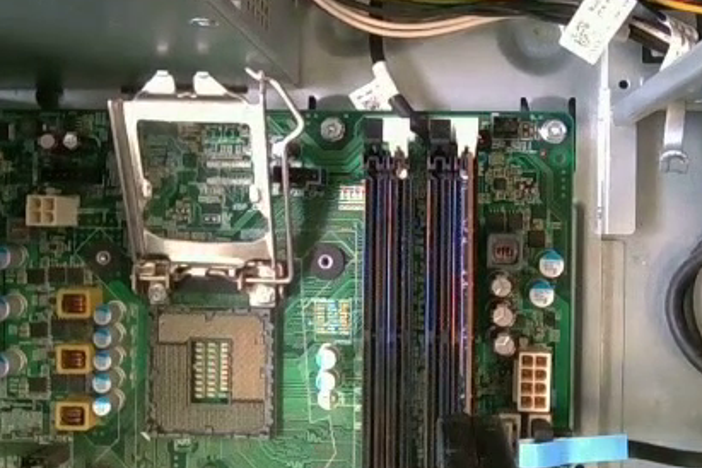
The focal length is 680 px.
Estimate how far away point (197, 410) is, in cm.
22.3
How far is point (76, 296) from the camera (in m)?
0.22
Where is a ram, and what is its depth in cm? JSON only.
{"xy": [451, 272], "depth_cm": 21.5}
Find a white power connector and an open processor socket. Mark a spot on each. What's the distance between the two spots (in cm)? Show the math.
White power connector: pixel (532, 381), depth ≈ 20.9 cm
Open processor socket: pixel (212, 357), depth ≈ 22.3 cm
Offset in the image plane ≈ 10.4 cm
Depth offset = 22.3 - 20.9 = 1.4 cm
Total distance = √(offset in the image plane² + depth offset²) = √(10.4² + 1.4²) = 10.5 cm
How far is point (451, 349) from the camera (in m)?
0.21
